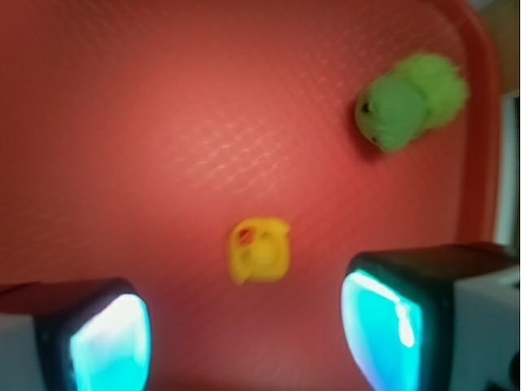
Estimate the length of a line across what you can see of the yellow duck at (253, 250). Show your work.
Physical size ~ 3.4 cm
Opposite edges: (227, 251), (289, 249)
Apparent size = sqrt((289 - 227)**2 + (251 - 249)**2) = 62 px
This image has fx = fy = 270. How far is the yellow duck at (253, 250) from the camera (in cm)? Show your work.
Depth = focal length * physical size / apparent size = 270 * 3.4 / 62 = 14.8 cm
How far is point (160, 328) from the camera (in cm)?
13.8
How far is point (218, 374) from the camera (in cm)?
14.2
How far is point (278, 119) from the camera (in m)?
0.150
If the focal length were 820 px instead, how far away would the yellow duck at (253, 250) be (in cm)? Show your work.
Depth = focal length * physical size / apparent size = 820 * 3.4 / 62 = 45.0 cm
